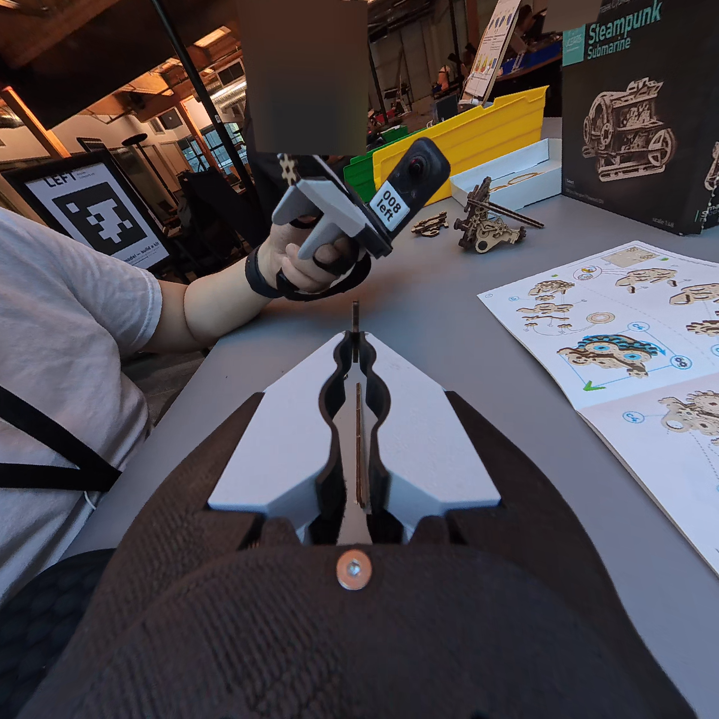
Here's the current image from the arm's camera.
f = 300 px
Out of point column 584, row 236 and point column 588, row 645, closest to the camera is point column 588, row 645.
Relative to the camera, point column 475, row 20 is deeper than point column 63, row 362 by 173 inches.
The distance from the camera to point column 188, row 14 is 147 inches.
In the depth comparison of point column 647, row 326 and point column 619, row 52, the closer one is point column 647, row 326.
The direct distance between point column 63, row 362 and point column 584, row 236 works out to 20 inches.
The distance of point column 475, row 20 from point column 188, row 14 is about 163 inches.
Point column 588, row 645 lies at a distance from point column 647, row 326 of about 8 inches.
